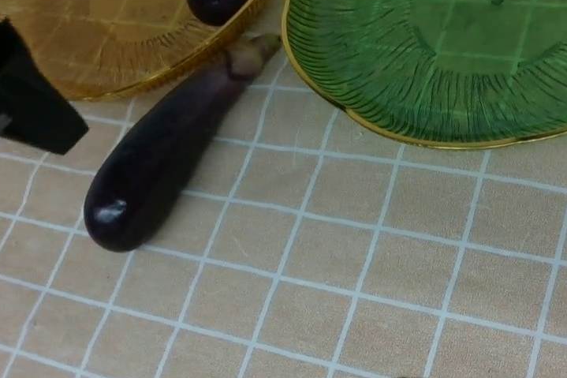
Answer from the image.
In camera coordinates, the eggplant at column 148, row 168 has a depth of 41 centimeters.
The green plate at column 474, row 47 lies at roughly 39 centimeters from the camera.
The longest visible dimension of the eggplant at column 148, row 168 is 14 centimeters.
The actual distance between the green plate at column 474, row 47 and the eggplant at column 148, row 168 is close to 19 centimeters.
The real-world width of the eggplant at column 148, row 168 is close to 4 centimeters.
